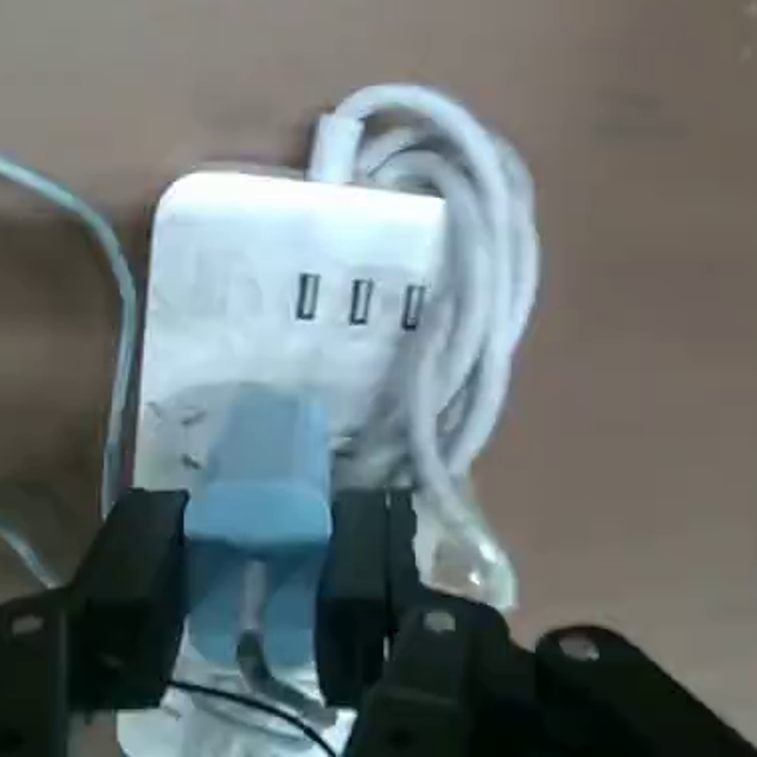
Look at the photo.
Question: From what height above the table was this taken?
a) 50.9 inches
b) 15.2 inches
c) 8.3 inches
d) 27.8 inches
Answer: c

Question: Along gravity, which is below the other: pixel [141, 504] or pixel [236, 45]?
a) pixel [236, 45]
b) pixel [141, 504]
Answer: a

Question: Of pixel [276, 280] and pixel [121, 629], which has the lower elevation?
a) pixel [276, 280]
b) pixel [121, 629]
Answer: a

